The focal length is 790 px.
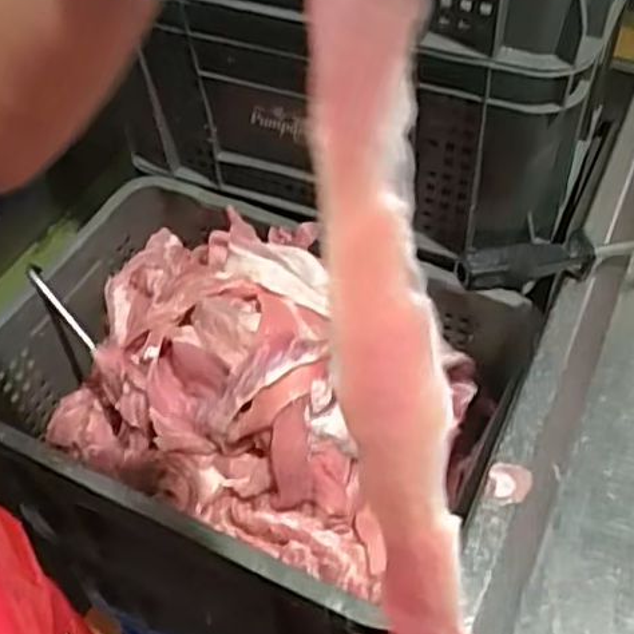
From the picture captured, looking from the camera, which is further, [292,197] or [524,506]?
[292,197]

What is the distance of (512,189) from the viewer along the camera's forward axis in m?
0.75

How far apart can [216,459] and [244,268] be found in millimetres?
189

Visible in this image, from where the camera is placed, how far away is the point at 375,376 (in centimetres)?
27.3

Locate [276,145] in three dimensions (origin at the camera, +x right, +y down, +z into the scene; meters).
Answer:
(-0.043, -0.188, 0.851)

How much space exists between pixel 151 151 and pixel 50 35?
0.66 m

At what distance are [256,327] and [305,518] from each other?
185 mm

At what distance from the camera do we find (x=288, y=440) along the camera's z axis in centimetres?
70.3

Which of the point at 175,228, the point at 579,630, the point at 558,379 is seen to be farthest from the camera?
the point at 175,228

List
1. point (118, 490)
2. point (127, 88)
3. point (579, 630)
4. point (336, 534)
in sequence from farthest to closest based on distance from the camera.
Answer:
point (127, 88)
point (336, 534)
point (118, 490)
point (579, 630)

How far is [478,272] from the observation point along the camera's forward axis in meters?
0.64

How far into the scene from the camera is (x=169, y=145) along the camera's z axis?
891 mm

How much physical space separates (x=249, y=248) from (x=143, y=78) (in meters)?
0.21

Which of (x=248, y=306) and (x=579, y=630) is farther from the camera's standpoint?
(x=248, y=306)

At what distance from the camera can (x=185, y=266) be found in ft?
2.74

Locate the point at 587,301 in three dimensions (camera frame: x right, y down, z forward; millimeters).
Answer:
(233, -14, 671)

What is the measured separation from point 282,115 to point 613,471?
464mm

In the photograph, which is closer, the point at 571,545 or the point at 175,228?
the point at 571,545

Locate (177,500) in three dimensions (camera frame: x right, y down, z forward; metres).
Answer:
(-0.122, 0.161, 0.718)

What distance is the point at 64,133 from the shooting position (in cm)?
30.9

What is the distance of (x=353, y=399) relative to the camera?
0.28 metres

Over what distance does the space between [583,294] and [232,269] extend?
344 mm

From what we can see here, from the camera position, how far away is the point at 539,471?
0.58m
